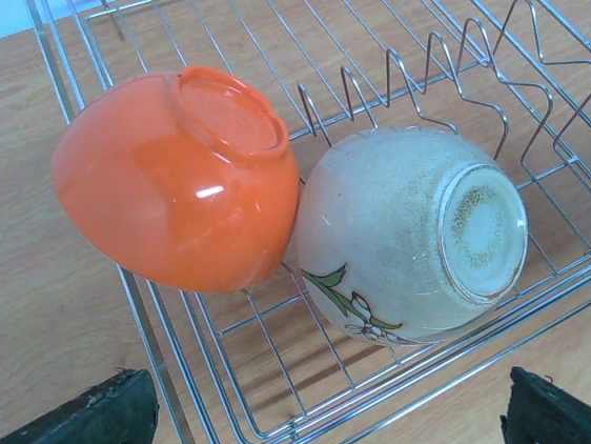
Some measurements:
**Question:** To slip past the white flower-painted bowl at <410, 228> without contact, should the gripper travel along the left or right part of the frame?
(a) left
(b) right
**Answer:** (a)

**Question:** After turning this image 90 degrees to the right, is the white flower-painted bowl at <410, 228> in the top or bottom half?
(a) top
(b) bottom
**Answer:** (b)

